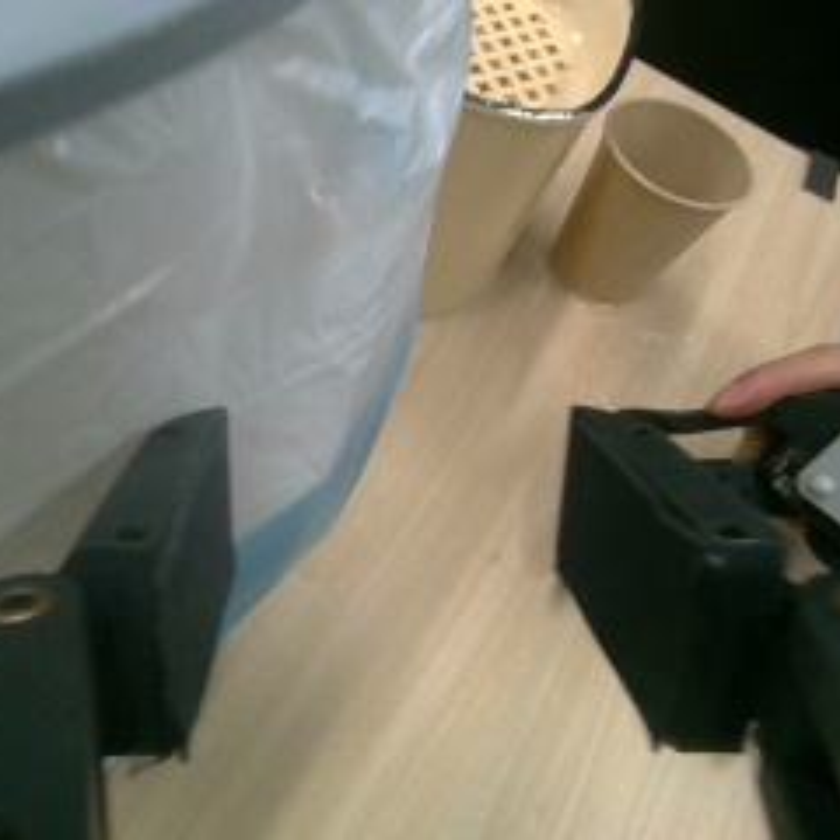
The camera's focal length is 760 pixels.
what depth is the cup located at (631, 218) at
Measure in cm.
about 34 cm

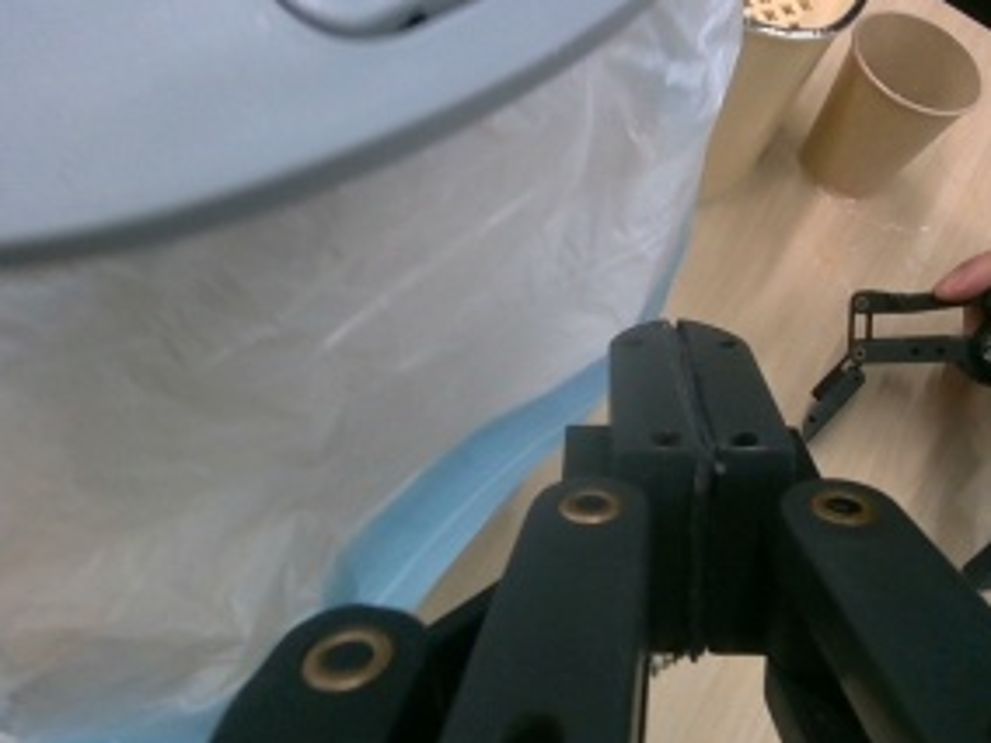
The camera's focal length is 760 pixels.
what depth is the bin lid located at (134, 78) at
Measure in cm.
about 8 cm

